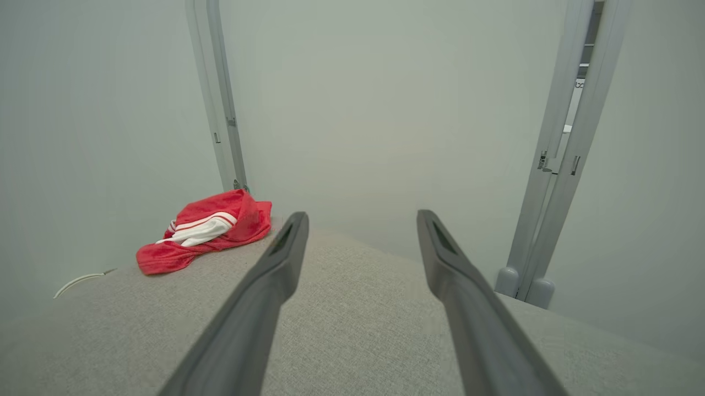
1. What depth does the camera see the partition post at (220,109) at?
I'd estimate 94.8 centimeters.
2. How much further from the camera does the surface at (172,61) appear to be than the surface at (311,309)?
Around 47.8 centimeters deeper.
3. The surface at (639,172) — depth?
It's roughly 42.4 centimeters from the lens.
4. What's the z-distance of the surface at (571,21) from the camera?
I'd say 42.1 centimeters.
